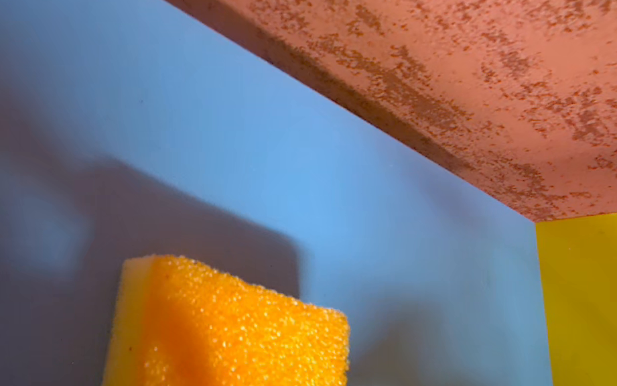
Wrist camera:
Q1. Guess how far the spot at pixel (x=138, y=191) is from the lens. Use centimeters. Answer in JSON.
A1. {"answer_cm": 11.7}

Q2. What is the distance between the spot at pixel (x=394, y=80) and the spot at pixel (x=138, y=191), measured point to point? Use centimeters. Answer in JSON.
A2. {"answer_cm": 20.9}

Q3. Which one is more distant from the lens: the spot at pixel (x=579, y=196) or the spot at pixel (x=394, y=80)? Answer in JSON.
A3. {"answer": "spot at pixel (x=579, y=196)"}

